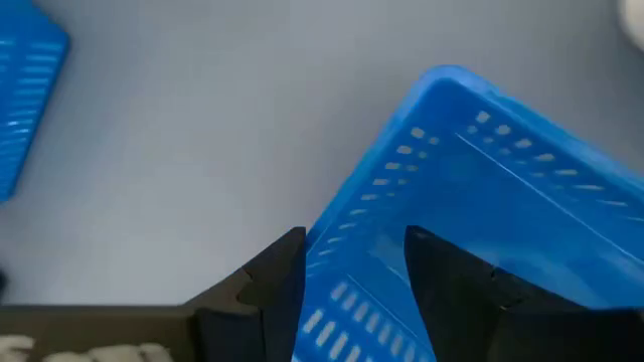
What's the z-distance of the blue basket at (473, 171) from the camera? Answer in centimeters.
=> 13.9 centimeters.
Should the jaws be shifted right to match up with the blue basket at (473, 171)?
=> Yes.
